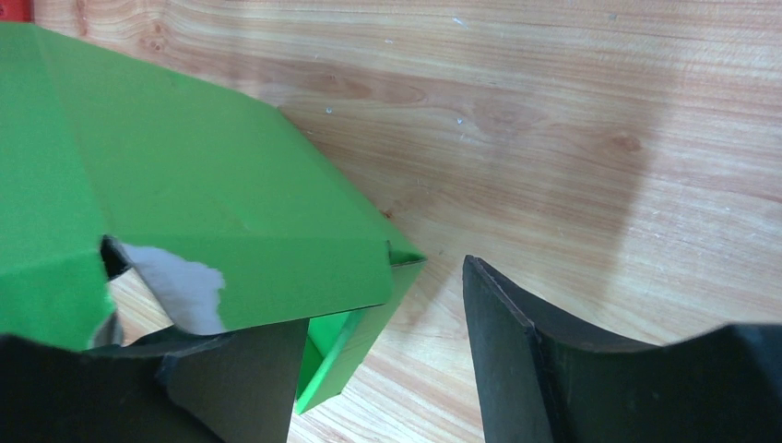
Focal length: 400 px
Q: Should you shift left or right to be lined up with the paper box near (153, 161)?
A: left
